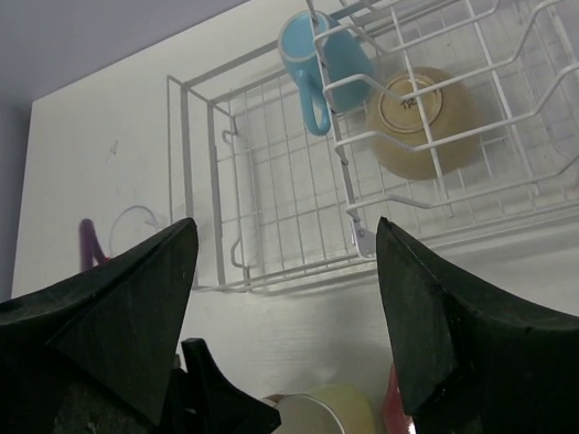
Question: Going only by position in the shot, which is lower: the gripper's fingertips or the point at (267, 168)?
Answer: the gripper's fingertips

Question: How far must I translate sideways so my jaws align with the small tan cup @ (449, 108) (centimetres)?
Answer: right by 14 centimetres

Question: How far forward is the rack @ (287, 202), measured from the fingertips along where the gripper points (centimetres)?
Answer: 25 centimetres

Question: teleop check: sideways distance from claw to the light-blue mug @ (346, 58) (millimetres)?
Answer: right by 51 millimetres

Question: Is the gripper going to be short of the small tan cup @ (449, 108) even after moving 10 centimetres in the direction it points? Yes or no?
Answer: yes

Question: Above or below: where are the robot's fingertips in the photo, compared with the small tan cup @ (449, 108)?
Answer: below

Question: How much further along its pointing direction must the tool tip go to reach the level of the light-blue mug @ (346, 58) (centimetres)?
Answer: 30 centimetres

